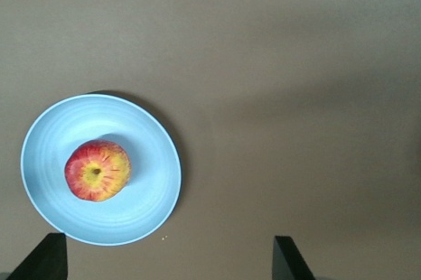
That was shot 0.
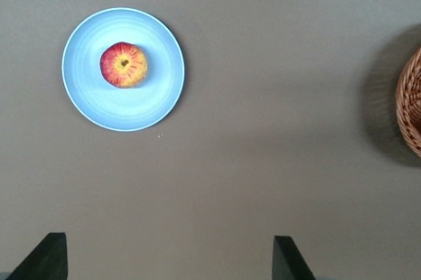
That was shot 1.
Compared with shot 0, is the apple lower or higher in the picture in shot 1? Higher.
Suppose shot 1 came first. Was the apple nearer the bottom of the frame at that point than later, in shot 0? No.
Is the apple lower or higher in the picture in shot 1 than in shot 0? Higher.
